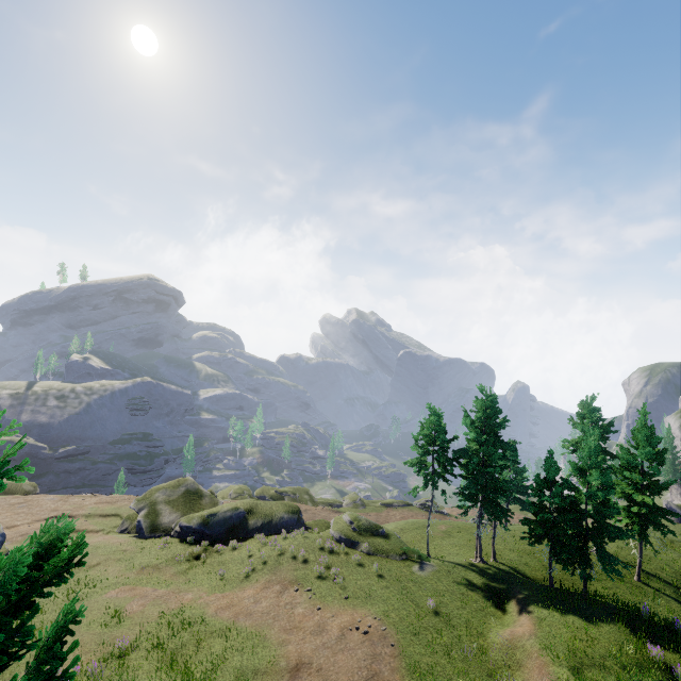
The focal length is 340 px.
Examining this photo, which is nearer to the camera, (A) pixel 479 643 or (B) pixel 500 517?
(A) pixel 479 643

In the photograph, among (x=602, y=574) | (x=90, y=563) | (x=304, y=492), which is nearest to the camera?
(x=602, y=574)

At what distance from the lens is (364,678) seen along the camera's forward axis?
16000mm

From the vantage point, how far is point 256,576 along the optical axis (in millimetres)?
25203

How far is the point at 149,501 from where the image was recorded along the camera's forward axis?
1475 inches

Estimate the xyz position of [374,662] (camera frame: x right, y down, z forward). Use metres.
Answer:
(1.66, 15.98, 16.91)

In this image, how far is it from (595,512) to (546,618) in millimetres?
7327

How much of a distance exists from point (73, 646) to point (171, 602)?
26209 mm

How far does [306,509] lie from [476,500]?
119 ft

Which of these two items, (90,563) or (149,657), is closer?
(149,657)

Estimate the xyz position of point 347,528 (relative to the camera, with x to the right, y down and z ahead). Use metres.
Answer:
(0.59, 15.89, 28.81)

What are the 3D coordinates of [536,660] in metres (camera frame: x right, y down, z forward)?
(9.48, 15.44, 16.44)

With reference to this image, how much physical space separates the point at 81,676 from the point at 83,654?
1.79 metres

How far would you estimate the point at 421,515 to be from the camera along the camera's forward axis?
201 feet

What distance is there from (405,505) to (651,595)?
43.3 metres

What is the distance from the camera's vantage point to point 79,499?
51219mm

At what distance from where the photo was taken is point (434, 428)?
92.4ft

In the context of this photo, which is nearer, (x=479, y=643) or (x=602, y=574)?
(x=479, y=643)

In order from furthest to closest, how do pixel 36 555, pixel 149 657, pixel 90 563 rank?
1. pixel 90 563
2. pixel 149 657
3. pixel 36 555

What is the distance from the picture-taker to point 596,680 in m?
14.8

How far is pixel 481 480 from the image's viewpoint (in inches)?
1027

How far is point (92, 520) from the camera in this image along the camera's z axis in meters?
45.5

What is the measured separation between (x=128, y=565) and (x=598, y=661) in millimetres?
32682
